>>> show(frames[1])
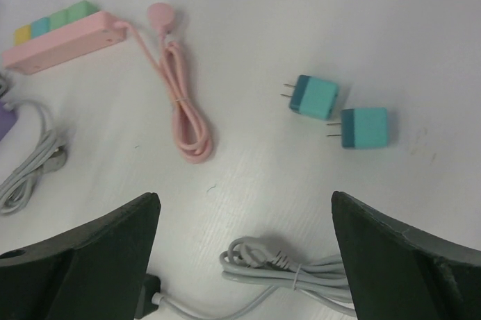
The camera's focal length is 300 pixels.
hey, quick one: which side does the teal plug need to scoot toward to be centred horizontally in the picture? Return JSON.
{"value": "left"}
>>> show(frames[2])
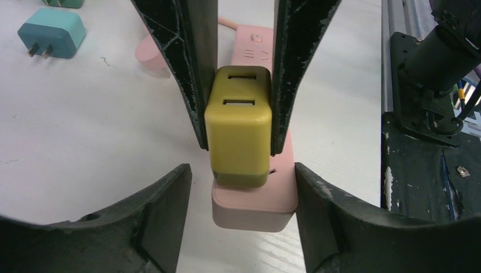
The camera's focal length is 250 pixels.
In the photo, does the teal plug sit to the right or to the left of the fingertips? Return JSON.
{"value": "left"}
